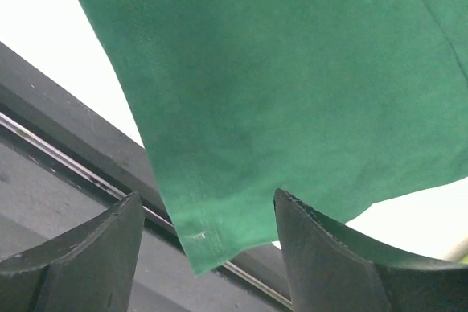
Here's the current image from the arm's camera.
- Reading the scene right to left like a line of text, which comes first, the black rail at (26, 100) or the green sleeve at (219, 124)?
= the green sleeve
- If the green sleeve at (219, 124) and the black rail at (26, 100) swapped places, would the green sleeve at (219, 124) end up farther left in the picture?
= yes
